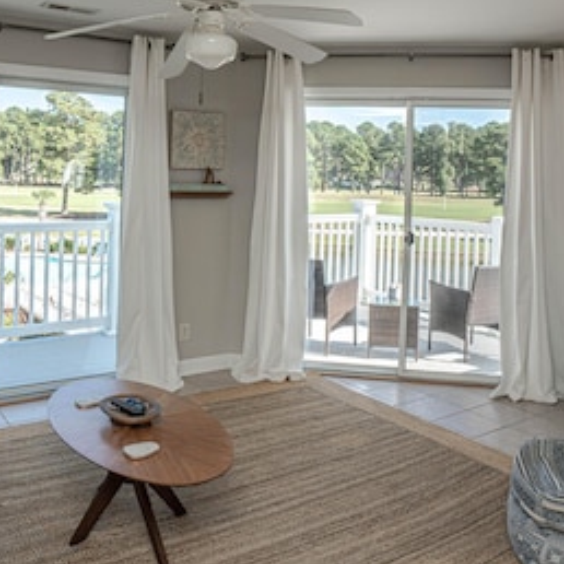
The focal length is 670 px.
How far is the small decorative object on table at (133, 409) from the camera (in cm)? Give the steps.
Edges: (100, 408), (160, 410)
Actual span ~ 26.2 cm
Span in pixels = sqrt((160 - 100)**2 + (410 - 408)**2) = 60 px
Distance from the camera = focal length * actual span / span in pixels = 670 * 26.2 / 60 = 292.6 cm
